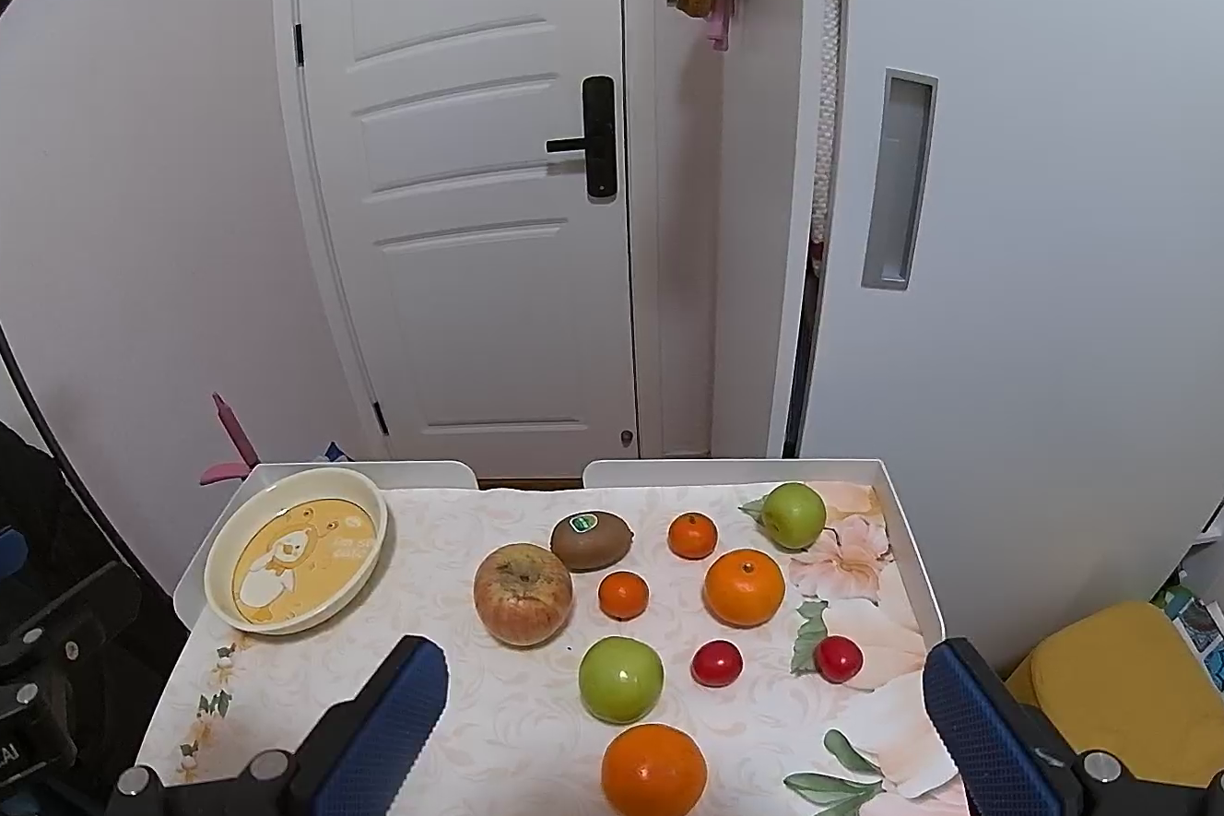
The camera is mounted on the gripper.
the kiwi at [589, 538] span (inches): 2.5
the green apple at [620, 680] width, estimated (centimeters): 5.2
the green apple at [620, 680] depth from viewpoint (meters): 0.326
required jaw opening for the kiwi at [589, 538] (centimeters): 4.5
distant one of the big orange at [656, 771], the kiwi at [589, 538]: kiwi
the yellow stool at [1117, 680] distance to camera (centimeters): 65.5
